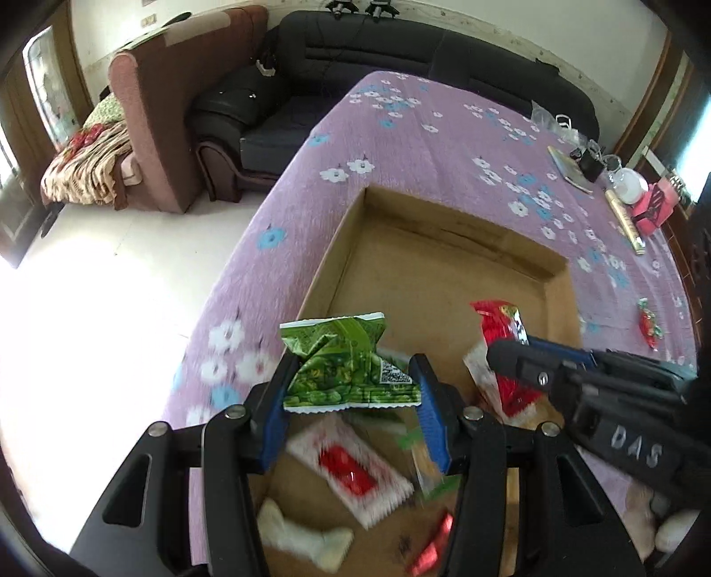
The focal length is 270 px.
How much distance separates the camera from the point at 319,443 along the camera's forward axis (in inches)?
5.31

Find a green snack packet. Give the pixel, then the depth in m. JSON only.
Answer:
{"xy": [342, 368], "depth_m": 0.098}

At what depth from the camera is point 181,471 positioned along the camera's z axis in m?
0.056

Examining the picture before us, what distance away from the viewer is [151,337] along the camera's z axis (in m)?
0.862

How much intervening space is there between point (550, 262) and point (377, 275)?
0.528 feet

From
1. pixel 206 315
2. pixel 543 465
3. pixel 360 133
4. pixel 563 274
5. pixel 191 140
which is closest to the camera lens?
pixel 543 465

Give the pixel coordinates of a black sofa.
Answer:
(399, 54)

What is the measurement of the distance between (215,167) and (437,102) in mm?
1030

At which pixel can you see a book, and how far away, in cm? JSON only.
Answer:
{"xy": [569, 174], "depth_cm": 34.2}

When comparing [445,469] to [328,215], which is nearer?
[445,469]

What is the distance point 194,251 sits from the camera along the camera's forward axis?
1057 mm

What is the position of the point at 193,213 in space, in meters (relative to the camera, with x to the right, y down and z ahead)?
(-0.793, -0.394, 1.154)

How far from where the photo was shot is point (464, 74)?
0.891 metres

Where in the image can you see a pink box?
(657, 209)

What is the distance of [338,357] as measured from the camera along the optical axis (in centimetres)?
9.9

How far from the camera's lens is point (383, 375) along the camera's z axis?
3.98 inches

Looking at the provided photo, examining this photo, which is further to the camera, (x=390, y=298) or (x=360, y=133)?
(x=360, y=133)

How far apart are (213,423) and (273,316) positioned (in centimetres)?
11.2

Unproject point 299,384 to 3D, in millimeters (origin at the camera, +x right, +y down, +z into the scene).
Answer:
(-19, 33, 93)

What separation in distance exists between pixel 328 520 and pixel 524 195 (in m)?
0.386

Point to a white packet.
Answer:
[303,536]

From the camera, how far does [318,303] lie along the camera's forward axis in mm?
167

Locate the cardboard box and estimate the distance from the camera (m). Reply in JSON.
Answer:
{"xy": [445, 222], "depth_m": 0.209}
